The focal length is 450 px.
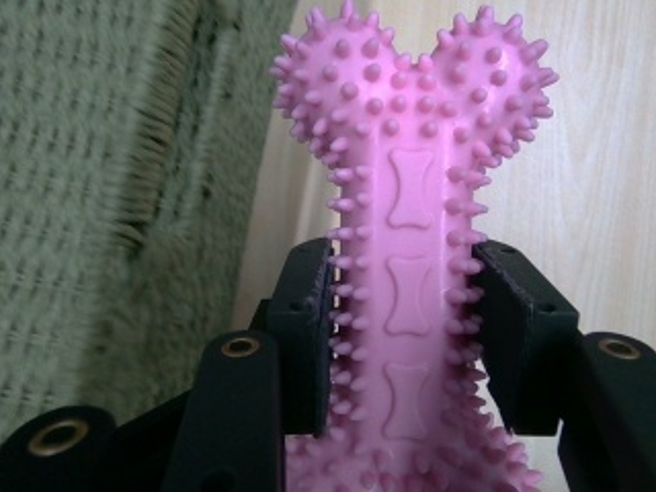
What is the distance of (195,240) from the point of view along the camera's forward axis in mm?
172

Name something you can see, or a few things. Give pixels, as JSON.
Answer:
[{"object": "pink spiky bone-shaped toy", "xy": [411, 236]}]

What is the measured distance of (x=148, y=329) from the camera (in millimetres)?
146

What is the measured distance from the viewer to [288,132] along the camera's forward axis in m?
0.242

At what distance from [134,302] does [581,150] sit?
229 mm

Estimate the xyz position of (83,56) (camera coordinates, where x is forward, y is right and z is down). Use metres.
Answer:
(0.249, -0.131, -0.102)

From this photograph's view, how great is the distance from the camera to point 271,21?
216mm

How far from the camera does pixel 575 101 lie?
9.28 inches

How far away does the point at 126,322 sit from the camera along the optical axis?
0.436 ft

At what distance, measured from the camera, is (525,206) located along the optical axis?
0.232 meters

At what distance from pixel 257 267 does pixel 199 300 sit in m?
0.053

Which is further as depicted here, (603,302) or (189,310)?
(603,302)

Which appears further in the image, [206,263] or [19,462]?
[206,263]

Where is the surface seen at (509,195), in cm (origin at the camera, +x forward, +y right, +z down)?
(23.3, 9.8, -2.7)

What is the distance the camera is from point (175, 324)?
0.547 ft

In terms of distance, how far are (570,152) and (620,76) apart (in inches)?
2.11

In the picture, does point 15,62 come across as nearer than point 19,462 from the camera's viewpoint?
No

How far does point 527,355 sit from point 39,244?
0.817 feet
